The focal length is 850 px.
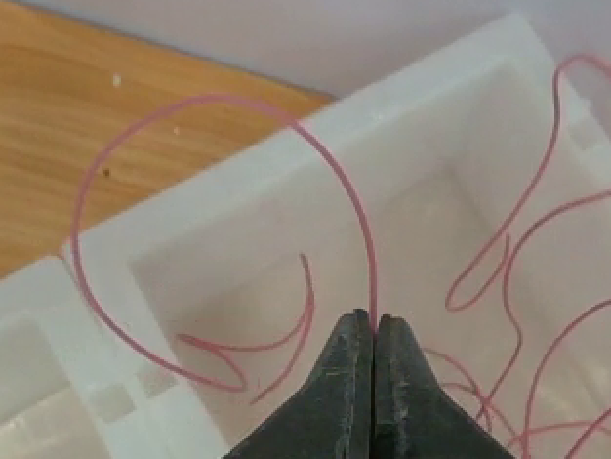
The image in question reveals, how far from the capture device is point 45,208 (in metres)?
0.271

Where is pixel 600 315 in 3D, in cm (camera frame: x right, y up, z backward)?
(7.5, -2.2, -20.8)

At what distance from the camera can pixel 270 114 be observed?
279 millimetres

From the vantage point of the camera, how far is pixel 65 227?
269 mm

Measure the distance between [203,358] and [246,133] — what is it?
74 mm

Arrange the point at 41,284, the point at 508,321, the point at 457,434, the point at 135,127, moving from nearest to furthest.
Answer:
the point at 457,434
the point at 41,284
the point at 508,321
the point at 135,127

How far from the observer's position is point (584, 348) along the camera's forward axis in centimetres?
22.5

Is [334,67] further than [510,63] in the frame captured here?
Yes

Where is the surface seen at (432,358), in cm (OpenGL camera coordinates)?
(3.8, -3.8, -24.9)

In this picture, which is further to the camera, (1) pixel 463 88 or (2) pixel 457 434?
(1) pixel 463 88

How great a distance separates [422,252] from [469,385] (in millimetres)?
43

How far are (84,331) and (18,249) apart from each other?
9.7 cm

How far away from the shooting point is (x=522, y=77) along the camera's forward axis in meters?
0.195

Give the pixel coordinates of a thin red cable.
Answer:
(213, 98)

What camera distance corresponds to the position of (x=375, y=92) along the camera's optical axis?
7.74 inches

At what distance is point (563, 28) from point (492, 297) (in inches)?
3.33

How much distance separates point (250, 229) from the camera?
0.204 m

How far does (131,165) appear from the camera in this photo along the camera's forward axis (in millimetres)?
275
